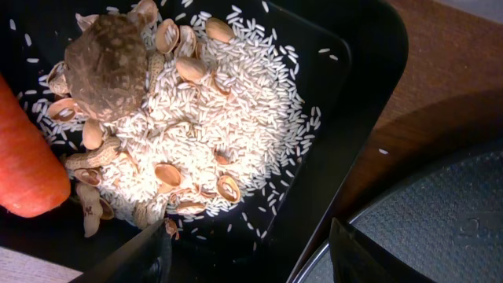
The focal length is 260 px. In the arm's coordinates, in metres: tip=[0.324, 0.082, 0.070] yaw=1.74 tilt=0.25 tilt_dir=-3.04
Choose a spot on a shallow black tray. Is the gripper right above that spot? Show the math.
Shallow black tray: pixel (354, 71)
Going straight down, the gripper lands at: (249, 170)
Gap right in the image ≈ 0.063 m
Gap up in the image ≈ 0.064 m
Image right, in the arm's axes = (cos(yaw), sin(yaw)) = (cos(1.74), sin(1.74)) = (-0.168, 0.986)
Image up, in the arm's axes = (-sin(yaw), cos(yaw)) = (-0.986, -0.168)
Move = gap right × image right + gap up × image up = 0.063 × (-0.168, 0.986) + 0.064 × (-0.986, -0.168) = (-0.074, 0.051) m
New position = tip + move = (0.324, 0.082) + (-0.074, 0.051) = (0.250, 0.133) m
Distance to move = √((-0.074)² + 0.051²) = 0.090 m
Lined up (within 0.02 m)? 0.090 ≥ 0.02, so no
